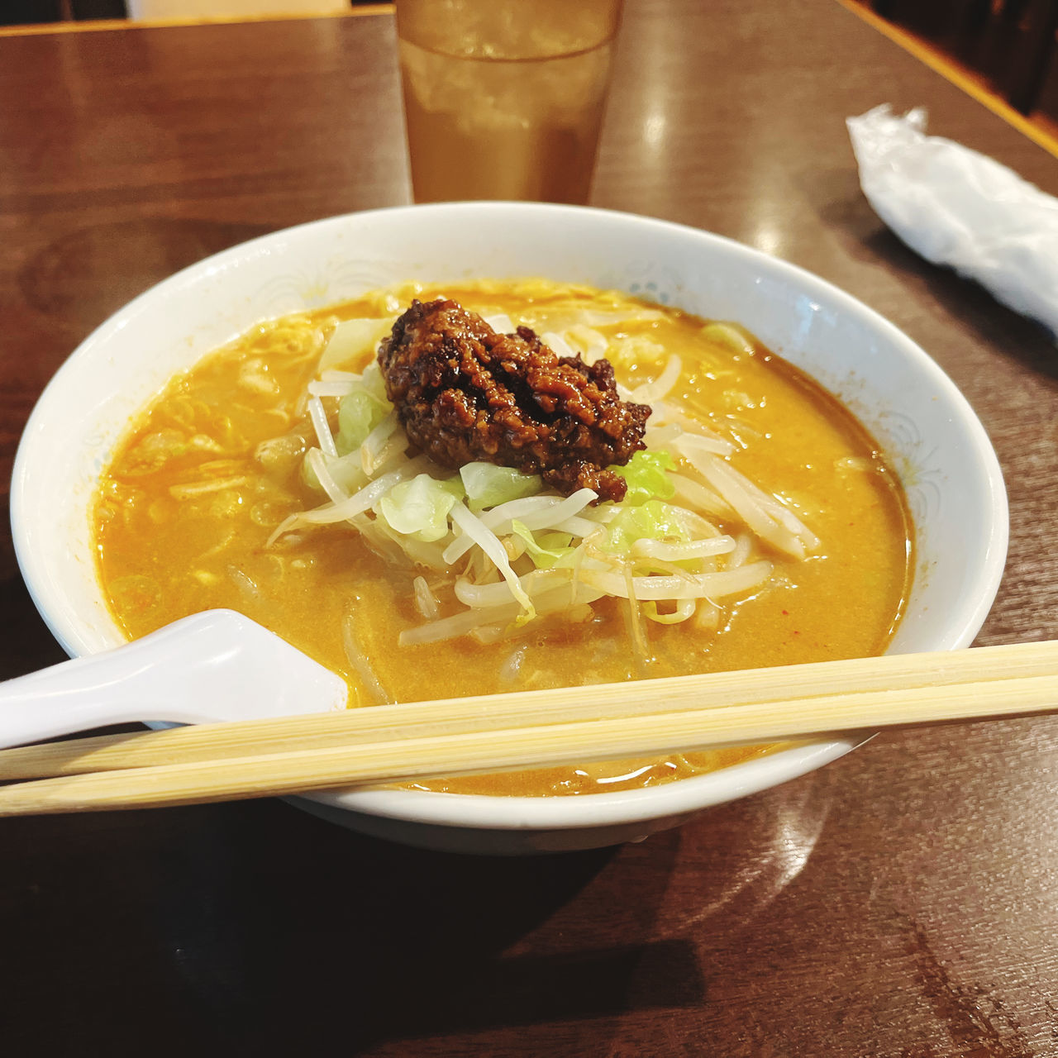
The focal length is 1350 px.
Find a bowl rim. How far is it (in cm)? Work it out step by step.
Position in the image: (581, 802)
Edges: (26, 431), (981, 624)
Size in pixels = √((981 − 26)² + (624 − 431)²) = 974 px
Physical size ≈ 17.9 cm
Distance from the camera = focal length × physical size ÷ size in pixels = 1350 × 17.9 ÷ 974 = 24.8 cm
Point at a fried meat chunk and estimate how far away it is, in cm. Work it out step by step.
Position in the image: (508, 400)
Edges: (378, 347), (633, 453)
Size in pixels = √((633 − 378)² + (453 − 347)²) = 276 px
Physical size ≈ 6.0 cm
Distance from the camera = focal length × physical size ÷ size in pixels = 1350 × 6.0 ÷ 276 = 29.3 cm
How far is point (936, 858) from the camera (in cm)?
27.4
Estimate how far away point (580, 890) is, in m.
0.267
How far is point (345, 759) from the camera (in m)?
0.228
